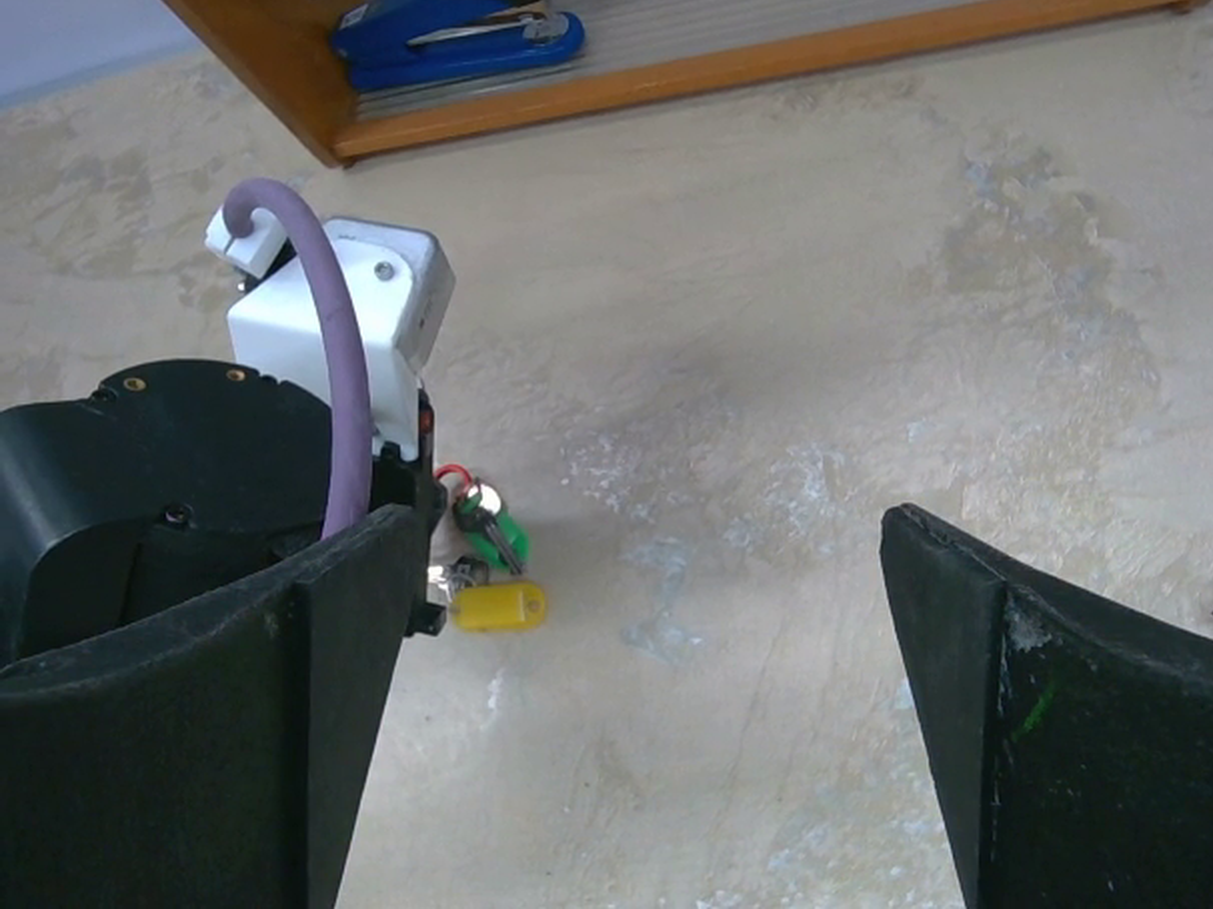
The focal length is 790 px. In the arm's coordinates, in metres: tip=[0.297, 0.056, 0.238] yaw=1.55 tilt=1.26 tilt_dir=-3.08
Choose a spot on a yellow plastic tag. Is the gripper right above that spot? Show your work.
Yellow plastic tag: pixel (505, 607)
Where the gripper would land: (767, 641)
Error right in the image ≈ -0.123 m
Error up in the image ≈ 0.017 m
Image right, in the arm's axes = (cos(yaw), sin(yaw)) = (cos(1.55), sin(1.55)) = (0.021, 1.000)
Image up, in the arm's axes = (-sin(yaw), cos(yaw)) = (-1.000, 0.021)
Move = error right × image right + error up × image up = -0.123 × (0.021, 1.000) + 0.017 × (-1.000, 0.021) = (-0.020, -0.123) m
Goal = tip + move = (0.297, 0.056) + (-0.020, -0.123) = (0.277, -0.067) m
Length of the move = √((-0.020)² + (-0.123)²) = 0.125 m
Lined up (within 0.02 m)? 0.125 ≥ 0.02, so no
